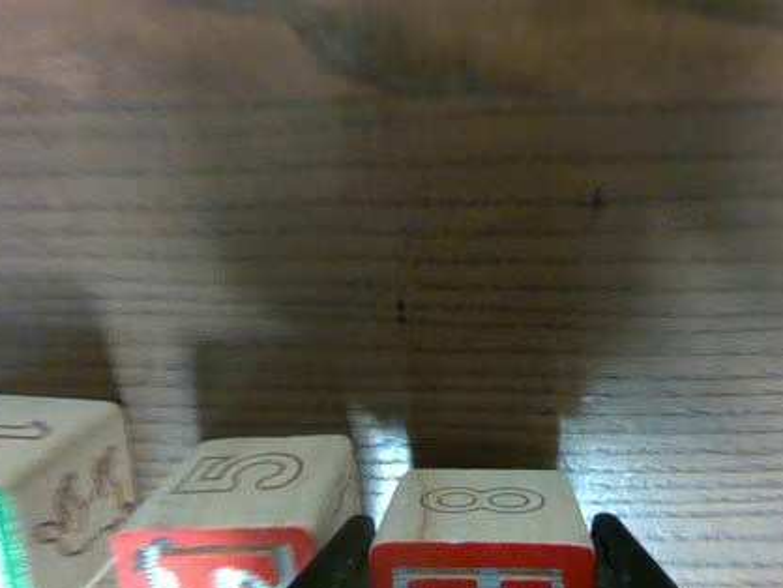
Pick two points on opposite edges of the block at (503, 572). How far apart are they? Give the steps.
Real size ~ 2.9 cm
Endpoints: (369, 572), (594, 572)
Apparent size = 594 - 369 = 225 px
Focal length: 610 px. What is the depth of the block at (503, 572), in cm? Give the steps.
Depth = focal length * real size / apparent size = 610 * 2.9 / 225 = 7.9 cm
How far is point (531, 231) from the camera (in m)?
0.104
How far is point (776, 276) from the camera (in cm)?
10.5
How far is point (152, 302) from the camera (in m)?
0.108
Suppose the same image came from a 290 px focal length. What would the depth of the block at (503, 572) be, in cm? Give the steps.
Depth = focal length * real size / apparent size = 290 * 2.9 / 225 = 3.7 cm
